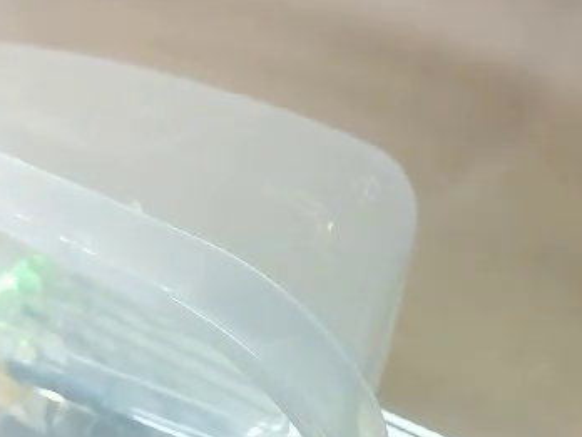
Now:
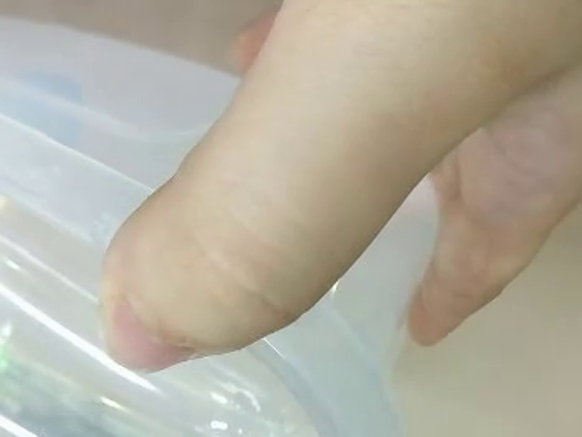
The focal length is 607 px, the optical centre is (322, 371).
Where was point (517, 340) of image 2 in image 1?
out of view
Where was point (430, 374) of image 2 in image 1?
[527, 150]
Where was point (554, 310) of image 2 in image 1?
out of view
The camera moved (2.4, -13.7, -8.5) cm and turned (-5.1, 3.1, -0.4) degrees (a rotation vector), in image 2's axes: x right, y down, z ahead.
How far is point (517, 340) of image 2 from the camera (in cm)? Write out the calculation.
In image 1: out of view, so can't triangulate
Depth by eye ≈ 32.4 cm
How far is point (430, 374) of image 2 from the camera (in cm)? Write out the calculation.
In image 1: (527, 150)
Lens distortion: too large to triangulate
Depth by eye ≈ 36.0 cm
